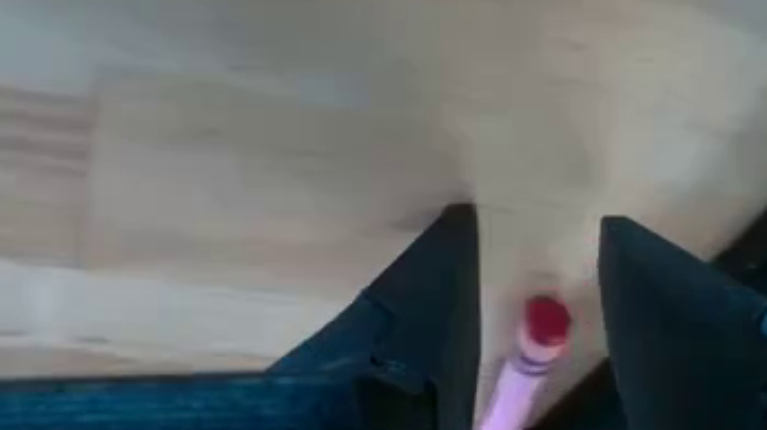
### Lining up with the pink crayon @ <533, 351> — what's the left/right and up/down move for the gripper (centimeters)? Count left and down as positive.
(0.3, 3.1)

